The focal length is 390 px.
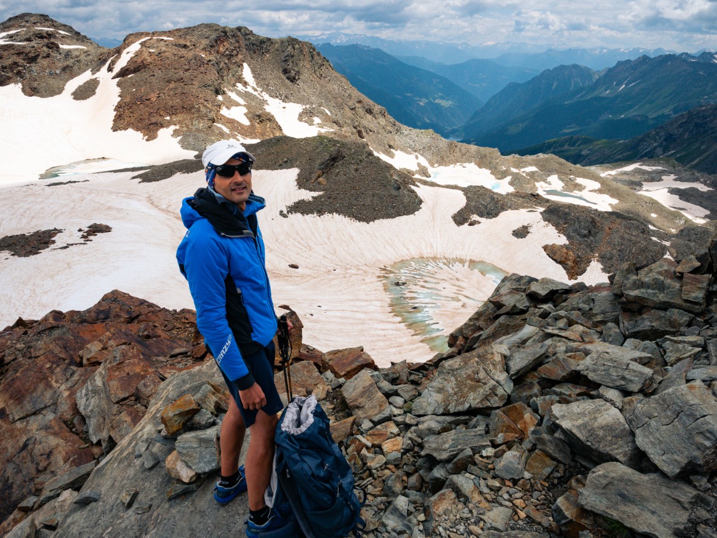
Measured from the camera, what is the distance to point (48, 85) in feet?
251

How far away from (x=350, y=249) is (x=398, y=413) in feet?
88.4

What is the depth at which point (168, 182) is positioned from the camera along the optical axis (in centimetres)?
3925

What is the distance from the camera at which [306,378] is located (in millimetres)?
8625

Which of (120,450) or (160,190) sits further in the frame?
(160,190)

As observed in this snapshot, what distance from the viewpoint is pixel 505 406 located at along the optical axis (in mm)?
6594

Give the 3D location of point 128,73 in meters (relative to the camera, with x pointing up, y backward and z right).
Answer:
(37.60, -74.38, -44.28)

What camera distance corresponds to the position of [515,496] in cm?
480

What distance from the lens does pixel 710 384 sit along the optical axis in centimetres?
528

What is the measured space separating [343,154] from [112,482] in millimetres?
41609

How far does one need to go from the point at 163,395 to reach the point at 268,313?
168 inches

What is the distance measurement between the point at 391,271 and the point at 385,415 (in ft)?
81.5

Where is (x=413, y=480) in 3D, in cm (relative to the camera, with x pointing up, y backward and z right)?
(-304, -556, 80)

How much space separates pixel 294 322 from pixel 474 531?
782 centimetres

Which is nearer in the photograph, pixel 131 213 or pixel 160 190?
pixel 131 213

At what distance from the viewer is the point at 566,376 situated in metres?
6.78

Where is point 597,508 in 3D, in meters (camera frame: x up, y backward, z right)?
(-2.56, -4.12, 2.55)

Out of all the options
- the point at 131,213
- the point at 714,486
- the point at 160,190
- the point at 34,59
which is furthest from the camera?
the point at 34,59

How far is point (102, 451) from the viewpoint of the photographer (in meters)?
7.63

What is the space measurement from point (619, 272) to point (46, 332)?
55.7 feet

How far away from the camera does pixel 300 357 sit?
10156 millimetres

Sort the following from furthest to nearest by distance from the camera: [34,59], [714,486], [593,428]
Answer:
[34,59], [593,428], [714,486]

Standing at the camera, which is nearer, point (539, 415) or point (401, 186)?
point (539, 415)
